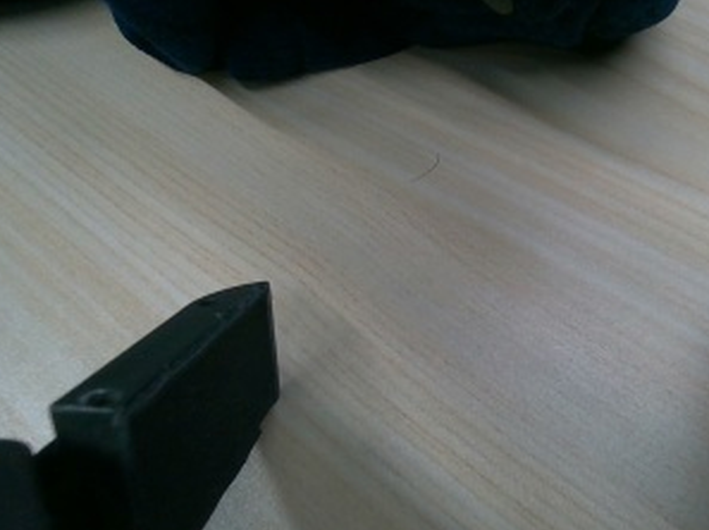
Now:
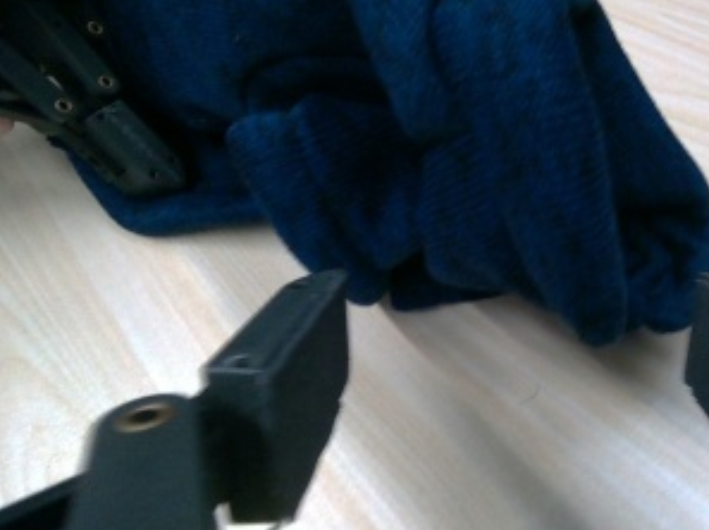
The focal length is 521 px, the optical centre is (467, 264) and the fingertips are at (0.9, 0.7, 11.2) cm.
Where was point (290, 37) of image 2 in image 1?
out of view
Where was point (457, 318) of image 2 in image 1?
[319, 88]
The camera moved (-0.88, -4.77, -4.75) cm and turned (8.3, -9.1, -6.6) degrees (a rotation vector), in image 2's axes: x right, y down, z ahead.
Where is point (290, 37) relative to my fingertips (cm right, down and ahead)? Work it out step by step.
Match in image 1: out of view, so can't triangulate
Depth by eye ≈ 16.4 cm
Right of the camera = (x - centre x) · depth / focal length = (290 - 467) · 16.4 / 521 = -5.6 cm
Down from the camera = (y - centre y) · depth / focal length = (37 - 264) · 16.4 / 521 = -7.1 cm
From the fingertips = (right, down, depth) - fingertips = (-5.6, -7.1, 16.4) - (0.9, 0.7, 11.2) = (-6.5, -7.8, 5.2) cm
Would closing now pinch that exact spot? no
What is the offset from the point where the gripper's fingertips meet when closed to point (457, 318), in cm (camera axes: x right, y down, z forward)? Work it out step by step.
Match in image 1: (319, 88)
Lens distortion: small
Corrected for the turn = (319, 88) rotated by (-8.3, 9.1, 6.6) degrees = (424, 162)
Parallax in y = 162 - 318 = -156 px
Pixels from centre = 162 - 264 = -102 px
Depth = (focal length · move down - pixels from centre · move ahead) / parallax = (521 · (-4.77) - (-102) · (-4.75)) / (-156) = (-2485.17 - 484.5) / (-156) = -2969.67 / (-156) = 19.0 cm
Right of the camera = (x - centre x) · depth / focal length = (457 - 467) · 19.0 / 521 = -0.4 cm
Down from the camera = (y - centre y) · depth / focal length = (318 - 264) · 19.0 / 521 = 2.0 cm
From the fingertips = (right, down, depth) - fingertips = (-0.4, 2.0, 19.0) - (0.9, 0.7, 11.2) = (-1.3, 1.3, 7.8) cm
Would closing now pinch that exact spot? no
